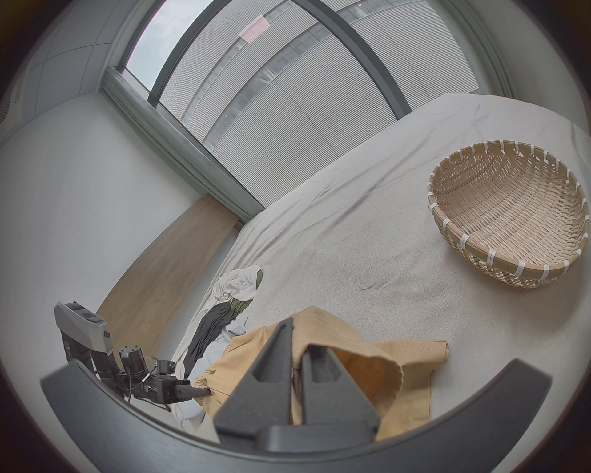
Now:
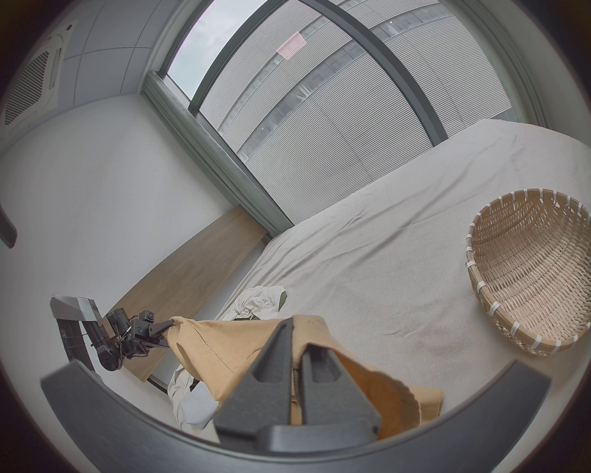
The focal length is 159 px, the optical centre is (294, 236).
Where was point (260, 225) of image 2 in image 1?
[231, 212]
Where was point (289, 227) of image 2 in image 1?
[260, 210]
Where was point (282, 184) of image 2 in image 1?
[249, 167]
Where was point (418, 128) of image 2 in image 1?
[382, 103]
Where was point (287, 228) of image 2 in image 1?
[258, 211]
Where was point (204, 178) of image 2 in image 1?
[169, 170]
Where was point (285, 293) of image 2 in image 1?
[261, 271]
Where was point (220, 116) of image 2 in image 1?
[182, 105]
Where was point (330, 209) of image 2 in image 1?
[299, 187]
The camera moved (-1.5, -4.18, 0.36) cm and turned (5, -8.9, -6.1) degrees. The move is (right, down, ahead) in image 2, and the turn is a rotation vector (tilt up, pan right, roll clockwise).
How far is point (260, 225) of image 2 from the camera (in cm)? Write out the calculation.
In image 1: (231, 212)
Lens distortion: small
Corrected for the turn = (231, 212) rotated by (-5, 8.9, 6.1) degrees = (261, 222)
Shift in y = 222 - 225 = -3 px, too small to triangulate
Estimated depth ≈ 154.7 cm
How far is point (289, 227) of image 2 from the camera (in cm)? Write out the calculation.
In image 1: (260, 210)
Lens distortion: small
Corrected for the turn = (260, 210) rotated by (-5, 8.9, 6.1) degrees = (288, 222)
Shift in y = 222 - 227 = -5 px, too small to triangulate
Estimated depth ≈ 146.3 cm
